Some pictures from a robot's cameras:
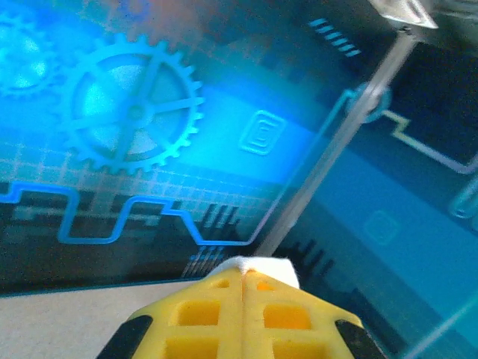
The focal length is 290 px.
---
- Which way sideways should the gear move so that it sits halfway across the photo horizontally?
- right
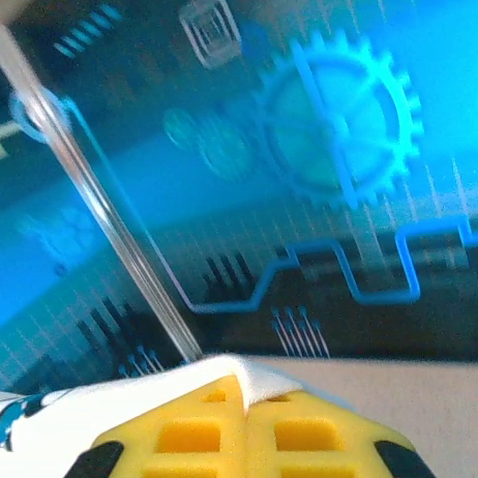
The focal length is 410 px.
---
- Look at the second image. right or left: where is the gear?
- right
